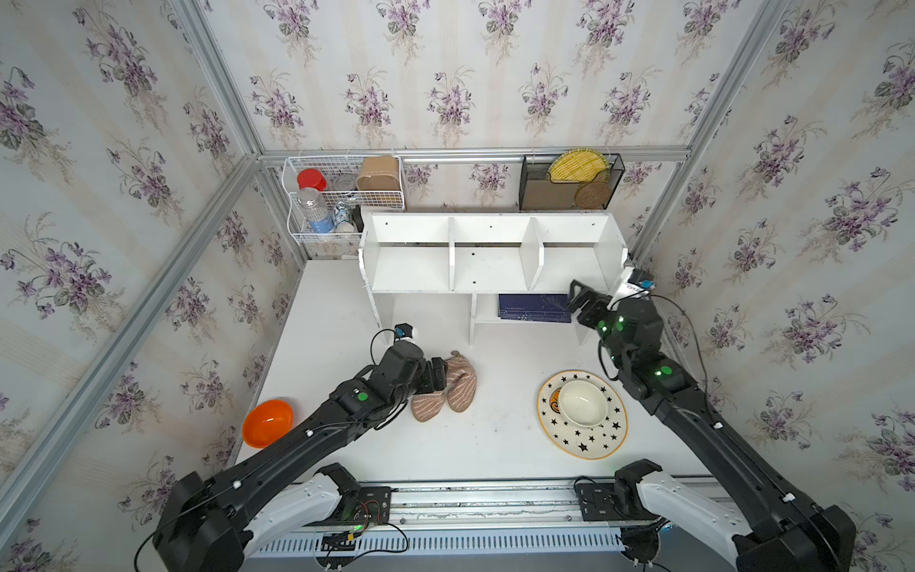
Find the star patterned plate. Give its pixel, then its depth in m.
(599, 442), 0.821 m
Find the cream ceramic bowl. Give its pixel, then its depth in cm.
(582, 403), 87.9 cm
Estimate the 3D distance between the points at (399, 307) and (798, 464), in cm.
100.4
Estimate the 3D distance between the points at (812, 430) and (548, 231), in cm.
66.4
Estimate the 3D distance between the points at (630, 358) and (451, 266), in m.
0.38
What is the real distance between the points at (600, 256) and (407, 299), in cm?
58.9
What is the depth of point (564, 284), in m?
0.82
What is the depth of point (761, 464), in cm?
43.6
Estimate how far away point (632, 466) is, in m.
0.69
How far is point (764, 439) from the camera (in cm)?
78.7
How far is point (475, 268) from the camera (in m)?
0.86
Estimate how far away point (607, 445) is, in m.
0.81
